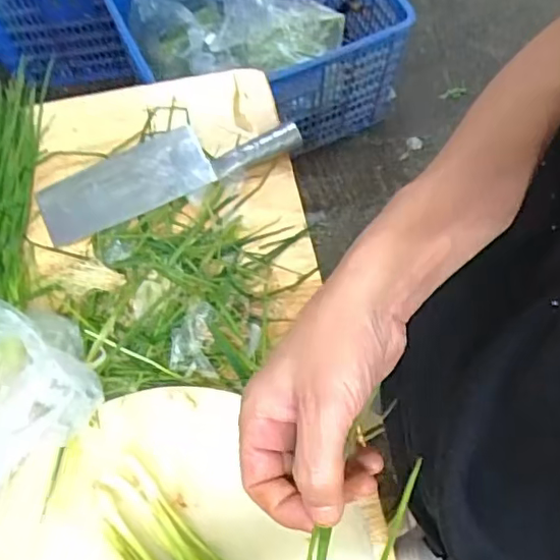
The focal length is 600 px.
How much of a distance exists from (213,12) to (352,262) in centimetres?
134.7

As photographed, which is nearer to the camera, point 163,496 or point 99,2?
point 163,496

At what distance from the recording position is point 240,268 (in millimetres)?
680

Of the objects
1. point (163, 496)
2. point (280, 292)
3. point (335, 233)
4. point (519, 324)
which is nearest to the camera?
point (519, 324)

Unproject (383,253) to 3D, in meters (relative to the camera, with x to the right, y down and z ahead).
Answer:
(0.054, -0.014, 0.316)

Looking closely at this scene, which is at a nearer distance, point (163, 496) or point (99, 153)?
point (163, 496)

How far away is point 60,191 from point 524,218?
55.3cm

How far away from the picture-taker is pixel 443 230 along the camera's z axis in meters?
0.326

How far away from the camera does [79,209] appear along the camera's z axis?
710 mm

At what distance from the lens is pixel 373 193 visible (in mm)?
1562

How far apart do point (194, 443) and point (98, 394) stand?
10.6 cm

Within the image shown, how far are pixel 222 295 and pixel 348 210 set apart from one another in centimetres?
95.5

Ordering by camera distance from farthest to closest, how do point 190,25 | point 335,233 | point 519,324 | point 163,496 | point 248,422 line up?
point 335,233, point 190,25, point 163,496, point 519,324, point 248,422

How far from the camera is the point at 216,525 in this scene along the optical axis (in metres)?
0.560

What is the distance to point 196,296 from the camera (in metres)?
0.627

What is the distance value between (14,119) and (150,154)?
17.2cm

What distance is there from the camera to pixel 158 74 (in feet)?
4.472

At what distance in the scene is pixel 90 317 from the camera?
0.614m

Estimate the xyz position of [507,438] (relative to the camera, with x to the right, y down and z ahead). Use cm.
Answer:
(13.5, 9.4, 35.4)

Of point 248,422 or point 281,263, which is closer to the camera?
point 248,422

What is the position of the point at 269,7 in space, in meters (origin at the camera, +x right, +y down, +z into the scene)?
(-0.025, -0.647, 1.423)

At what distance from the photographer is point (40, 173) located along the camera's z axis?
728mm

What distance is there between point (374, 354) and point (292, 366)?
0.134 ft
